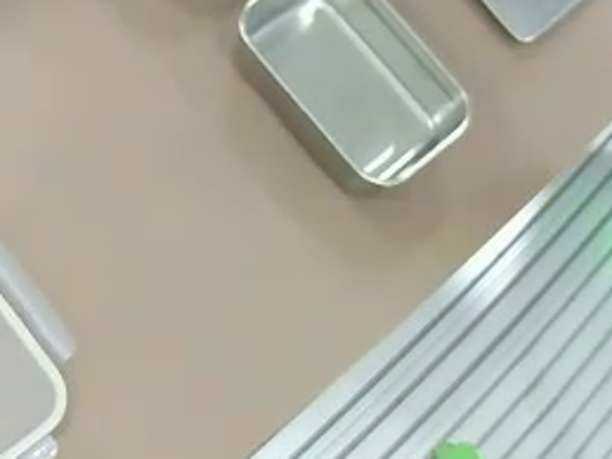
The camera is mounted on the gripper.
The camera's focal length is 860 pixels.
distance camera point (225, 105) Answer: 27.1 in or so.
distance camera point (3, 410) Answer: 22.4 in or so.
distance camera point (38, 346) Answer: 23.2 in or so.
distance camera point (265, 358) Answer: 25.2 in or so.
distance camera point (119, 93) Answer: 26.1 in or so.
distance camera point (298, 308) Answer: 25.9 in or so.
